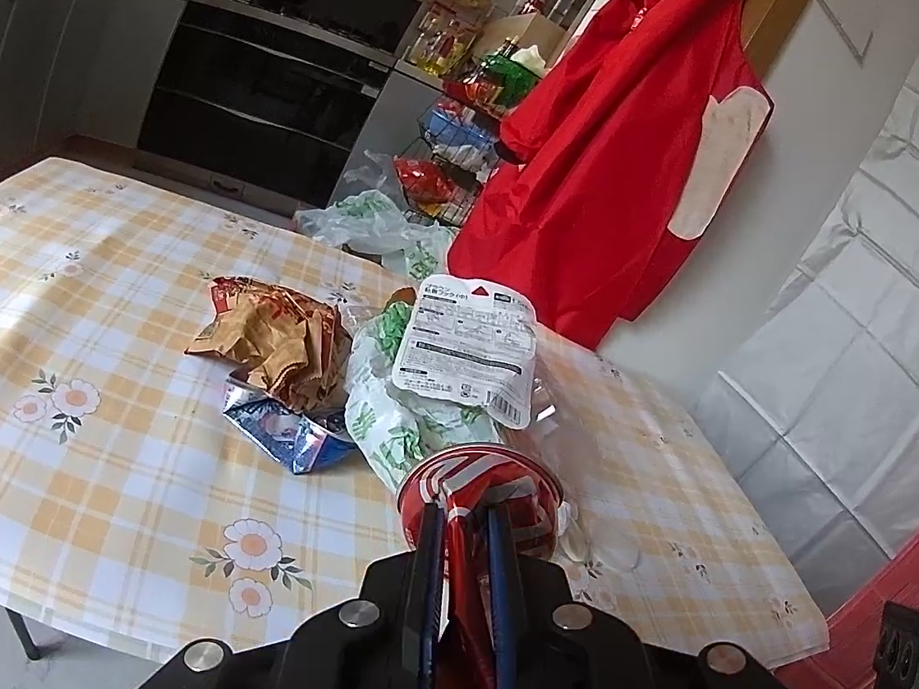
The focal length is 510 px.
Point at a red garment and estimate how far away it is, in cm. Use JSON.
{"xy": [622, 171], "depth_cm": 68.1}
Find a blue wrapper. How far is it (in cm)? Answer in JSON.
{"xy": [290, 434], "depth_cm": 37.1}
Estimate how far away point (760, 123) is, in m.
0.603
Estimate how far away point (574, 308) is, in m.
0.820
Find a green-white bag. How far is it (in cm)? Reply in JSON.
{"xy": [401, 409], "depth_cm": 33.3}
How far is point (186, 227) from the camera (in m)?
0.544
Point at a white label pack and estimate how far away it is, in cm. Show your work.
Position in the image: (466, 351)
Edge pixels: (408, 323), (534, 366)
Size in the image = √((534 - 408)² + (366 - 323)²) = 133 px
Physical size ≈ 10.8 cm
Depth = focal length × physical size / size in the image = 510 × 10.8 / 133 = 41.4 cm
